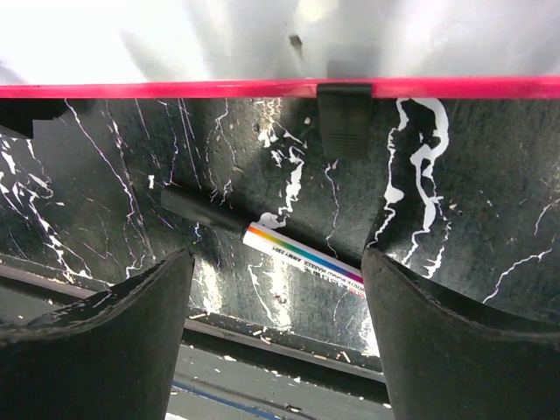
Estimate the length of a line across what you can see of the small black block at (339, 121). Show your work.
True size: about 1.2 cm
Endpoints: (319, 121), (368, 121)
Apparent size = 368 - 319 = 49 px
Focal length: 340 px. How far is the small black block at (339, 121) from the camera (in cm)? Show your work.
Depth = focal length * true size / apparent size = 340 * 1.2 / 49 = 8.3 cm
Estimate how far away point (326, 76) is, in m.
0.084
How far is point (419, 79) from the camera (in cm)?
7.8
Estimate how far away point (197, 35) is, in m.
0.082
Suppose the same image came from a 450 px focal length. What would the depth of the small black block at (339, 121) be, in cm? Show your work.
Depth = focal length * true size / apparent size = 450 * 1.2 / 49 = 11.0 cm
